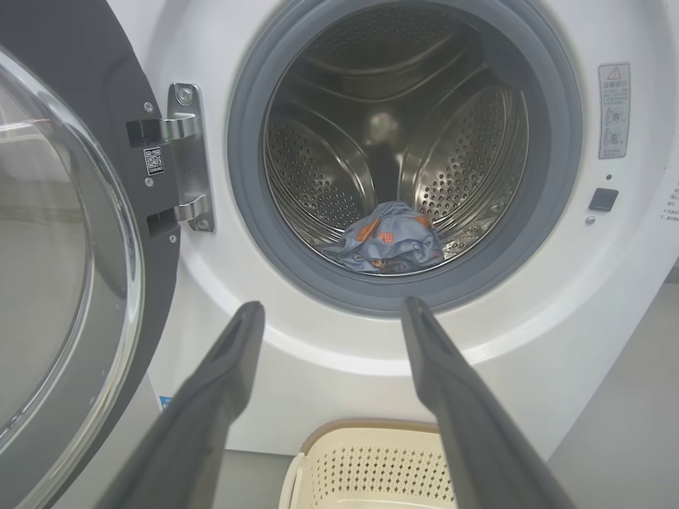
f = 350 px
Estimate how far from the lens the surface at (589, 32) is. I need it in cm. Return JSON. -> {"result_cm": 27.4}
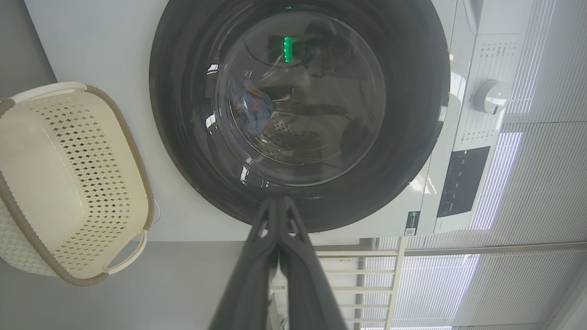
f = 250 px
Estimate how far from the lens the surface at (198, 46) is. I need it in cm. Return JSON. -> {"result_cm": 38.4}
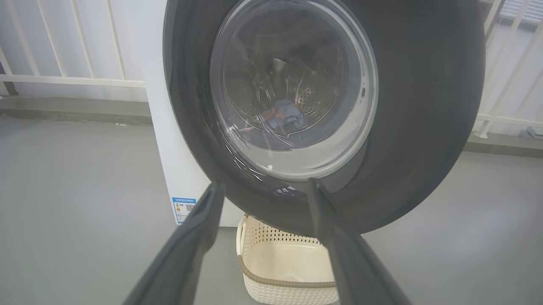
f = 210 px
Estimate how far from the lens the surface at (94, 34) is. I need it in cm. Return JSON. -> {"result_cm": 113.0}
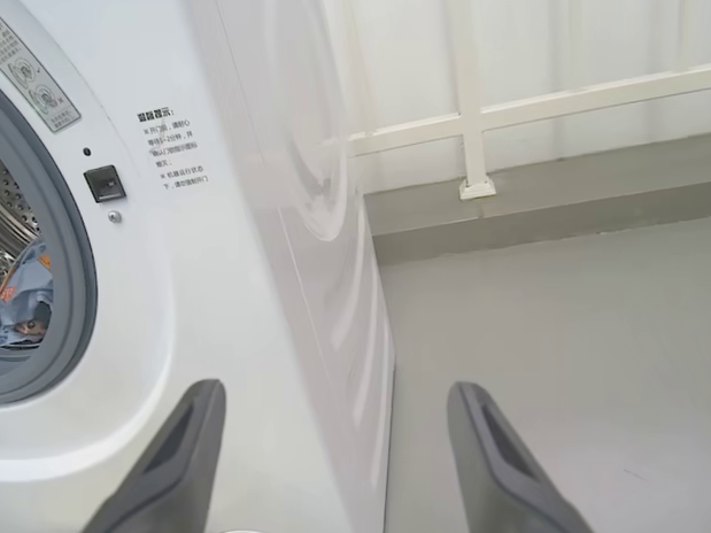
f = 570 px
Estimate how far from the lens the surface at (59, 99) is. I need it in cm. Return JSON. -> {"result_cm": 35.0}
